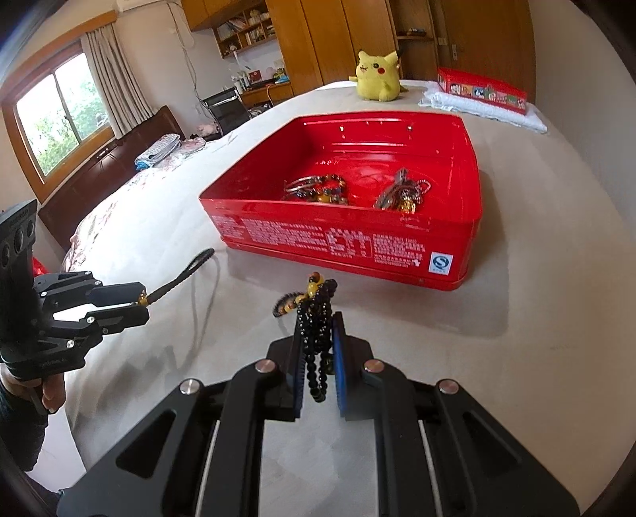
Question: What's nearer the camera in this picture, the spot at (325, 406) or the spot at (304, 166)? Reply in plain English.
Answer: The spot at (325, 406) is closer.

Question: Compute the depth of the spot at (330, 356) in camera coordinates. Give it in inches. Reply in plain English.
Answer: About 4.1 in from the camera.

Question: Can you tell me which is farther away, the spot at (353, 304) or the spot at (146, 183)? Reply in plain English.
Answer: The spot at (146, 183) sits farther back.

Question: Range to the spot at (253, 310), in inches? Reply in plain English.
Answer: I'd estimate 7.7 in.

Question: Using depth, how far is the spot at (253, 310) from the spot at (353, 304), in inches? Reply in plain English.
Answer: Best guess: 3.3 in.

